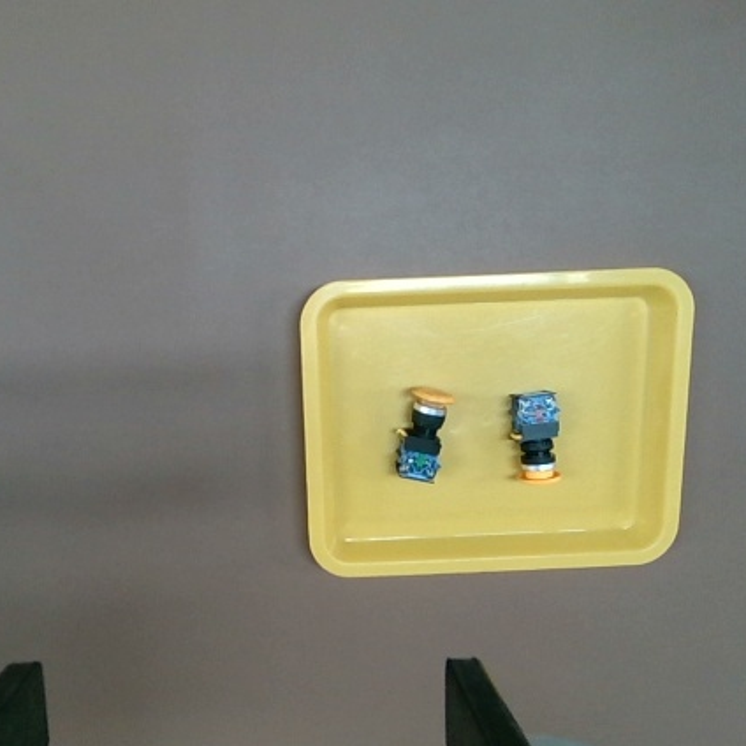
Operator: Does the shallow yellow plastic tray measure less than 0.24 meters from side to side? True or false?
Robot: False
